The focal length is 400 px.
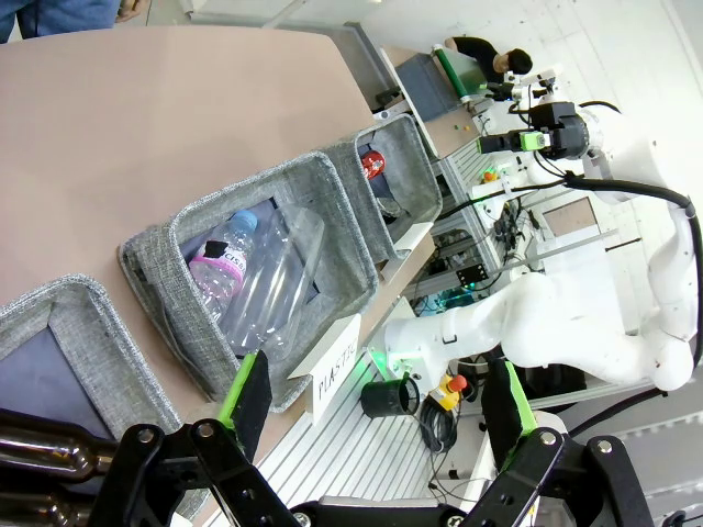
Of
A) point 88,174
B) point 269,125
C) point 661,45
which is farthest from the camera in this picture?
point 661,45

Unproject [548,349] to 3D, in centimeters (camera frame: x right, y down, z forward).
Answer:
(37.8, 15.4, 69.0)

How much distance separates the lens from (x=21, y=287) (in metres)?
0.286

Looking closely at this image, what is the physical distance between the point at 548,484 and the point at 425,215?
2.577ft

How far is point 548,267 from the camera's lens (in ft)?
7.314

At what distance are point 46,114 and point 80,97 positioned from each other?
0.053 metres

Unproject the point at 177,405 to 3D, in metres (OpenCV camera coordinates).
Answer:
(-0.188, 0.148, 0.387)

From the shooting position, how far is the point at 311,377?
434 mm

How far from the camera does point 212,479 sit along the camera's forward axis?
7.9 centimetres

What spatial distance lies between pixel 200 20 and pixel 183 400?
2087mm

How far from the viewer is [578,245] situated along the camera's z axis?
2.091 meters

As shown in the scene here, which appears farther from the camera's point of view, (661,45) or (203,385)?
(661,45)

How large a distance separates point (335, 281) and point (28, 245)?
0.422m

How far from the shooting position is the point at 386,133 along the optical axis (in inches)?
32.62

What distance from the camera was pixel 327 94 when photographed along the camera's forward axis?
2.593 feet

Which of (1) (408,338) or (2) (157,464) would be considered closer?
(2) (157,464)

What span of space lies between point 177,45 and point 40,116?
262mm

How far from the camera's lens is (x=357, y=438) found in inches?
31.08

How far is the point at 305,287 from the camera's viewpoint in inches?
22.83

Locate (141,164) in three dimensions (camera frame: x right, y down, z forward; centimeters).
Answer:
(-25.3, -12.7, 42.4)

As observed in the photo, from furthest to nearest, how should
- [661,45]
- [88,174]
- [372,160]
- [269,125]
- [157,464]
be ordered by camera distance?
[661,45] > [372,160] > [269,125] > [88,174] > [157,464]

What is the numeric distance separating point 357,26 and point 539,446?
3620 mm

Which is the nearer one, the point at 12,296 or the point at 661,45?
the point at 12,296
